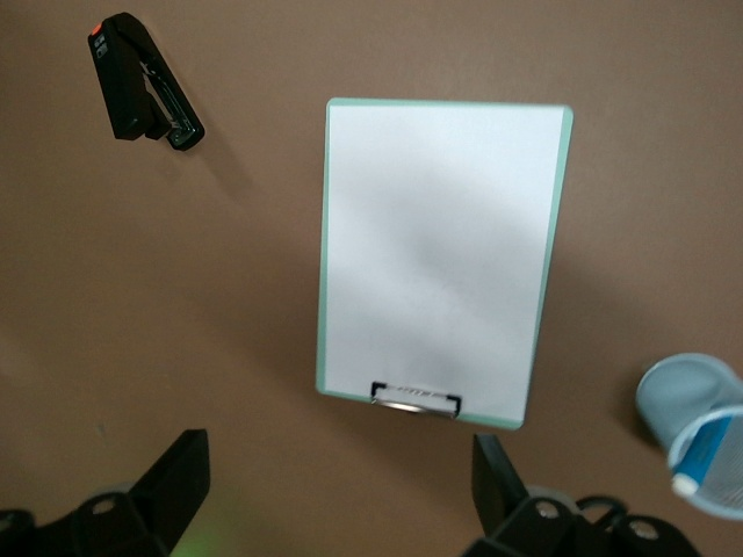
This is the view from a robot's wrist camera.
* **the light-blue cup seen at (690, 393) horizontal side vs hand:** Right.
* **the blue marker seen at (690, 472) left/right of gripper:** Right.
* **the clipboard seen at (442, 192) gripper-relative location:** Right 7.7cm, then up 11.2cm, then forward 27.1cm.
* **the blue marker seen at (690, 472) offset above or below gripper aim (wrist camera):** Down 9.5cm.
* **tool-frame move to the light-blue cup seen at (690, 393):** Right 25.8cm, then down 5.0cm, then forward 17.6cm.
